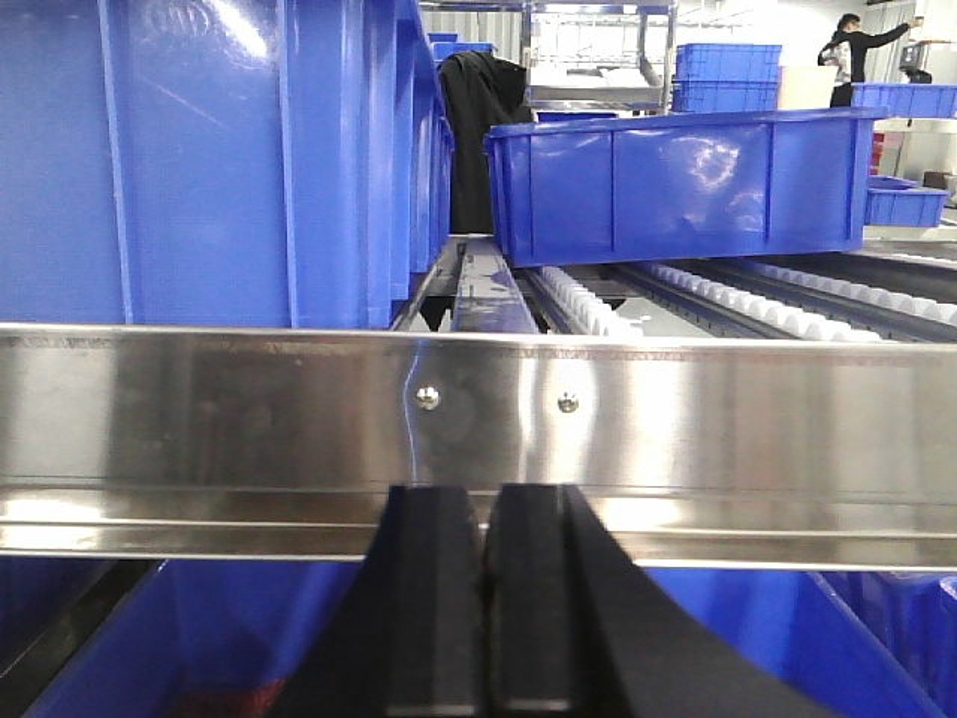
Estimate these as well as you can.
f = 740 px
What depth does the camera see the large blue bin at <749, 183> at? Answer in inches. 35.2 in from the camera.
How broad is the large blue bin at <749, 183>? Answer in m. 0.166 m
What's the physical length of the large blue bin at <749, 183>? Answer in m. I'd guess 0.438 m.
